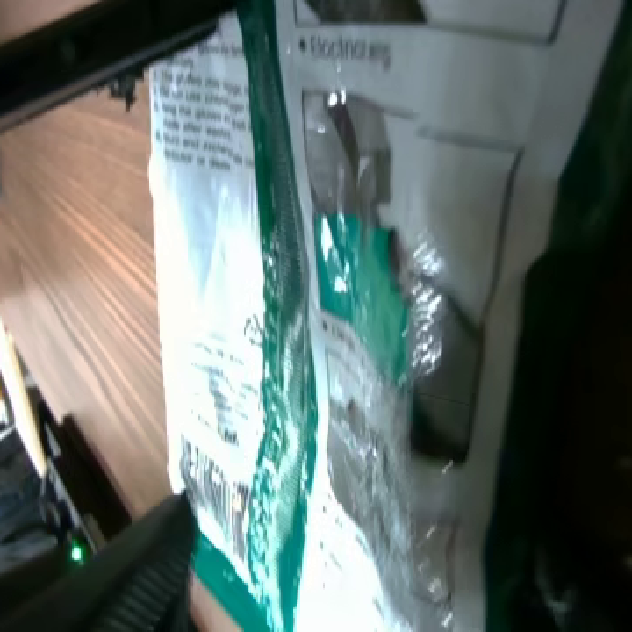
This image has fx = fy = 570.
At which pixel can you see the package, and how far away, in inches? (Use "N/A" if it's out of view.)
x=374, y=264, 3in
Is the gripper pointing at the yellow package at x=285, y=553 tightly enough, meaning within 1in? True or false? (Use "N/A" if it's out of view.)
N/A
